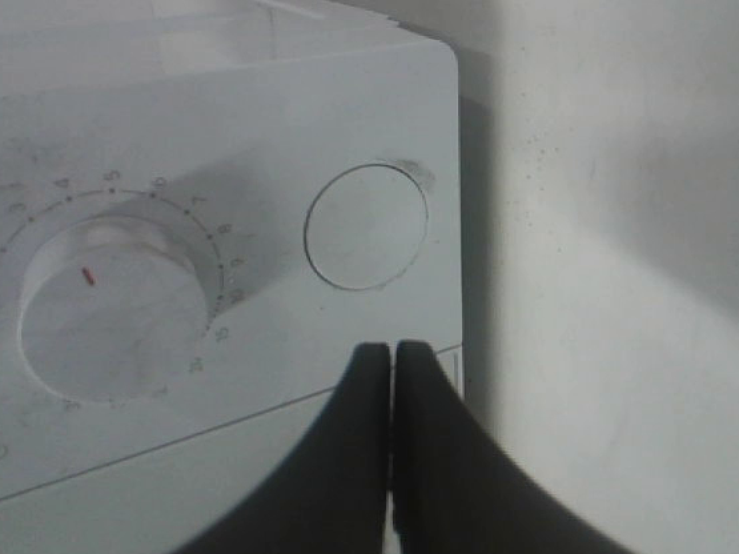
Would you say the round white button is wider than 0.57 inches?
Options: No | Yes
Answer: Yes
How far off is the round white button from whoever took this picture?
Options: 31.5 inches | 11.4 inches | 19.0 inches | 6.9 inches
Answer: 6.9 inches
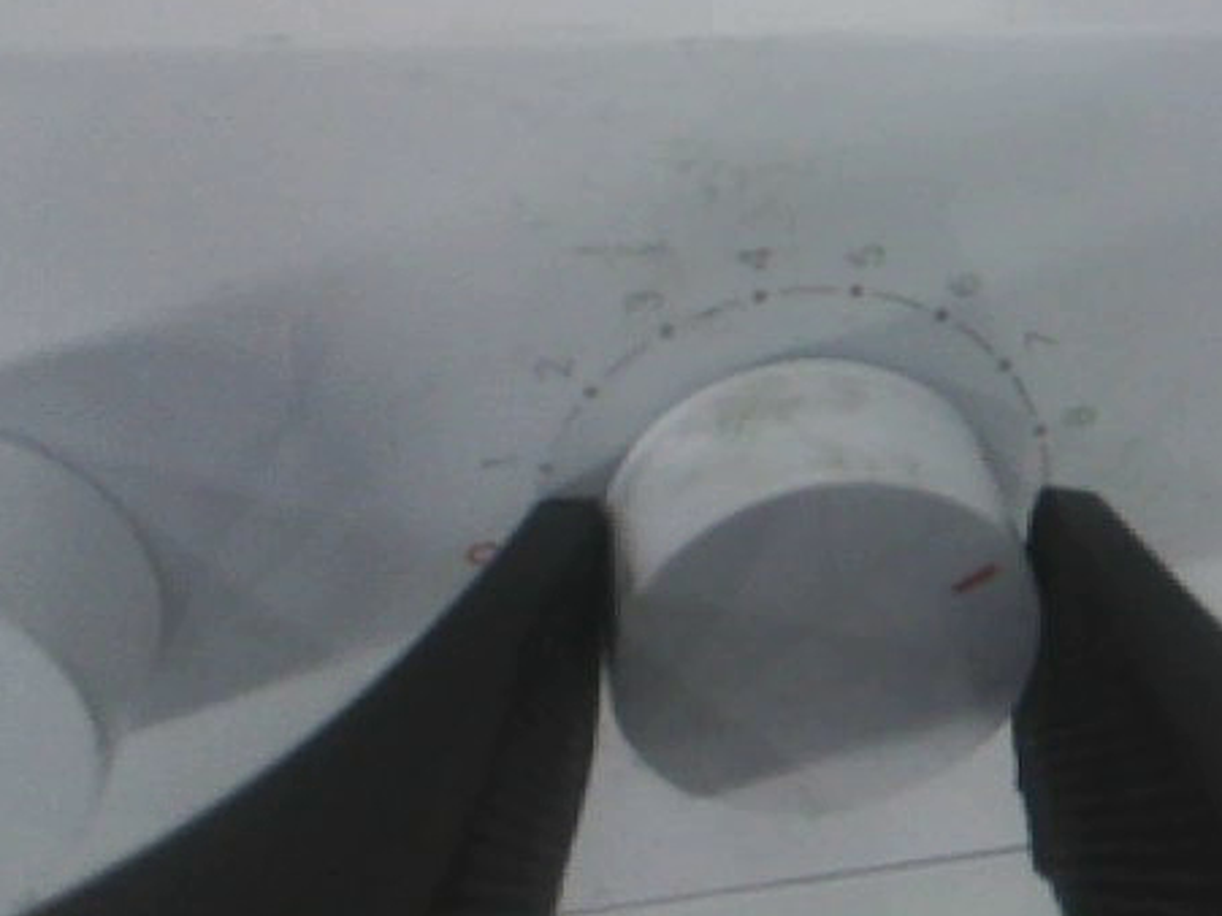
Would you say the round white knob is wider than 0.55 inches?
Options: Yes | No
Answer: Yes
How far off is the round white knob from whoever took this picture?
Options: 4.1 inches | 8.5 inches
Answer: 4.1 inches
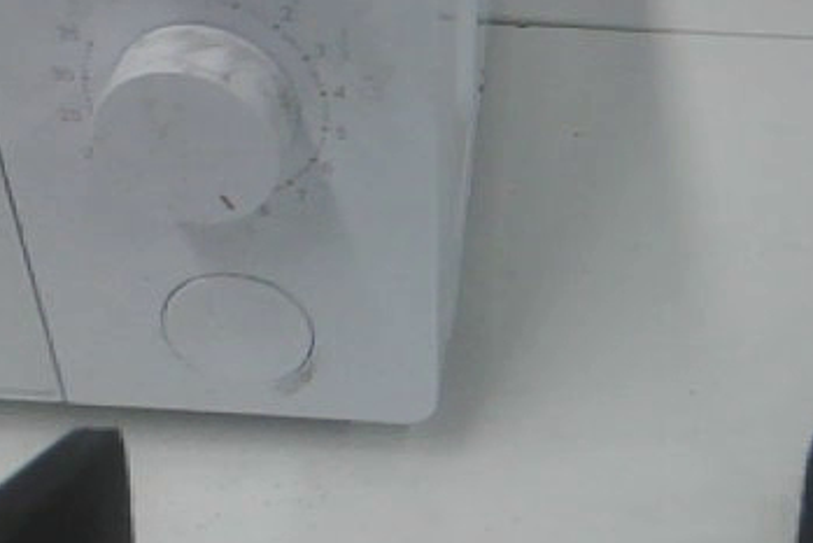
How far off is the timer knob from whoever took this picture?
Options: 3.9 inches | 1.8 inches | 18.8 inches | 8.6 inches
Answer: 8.6 inches
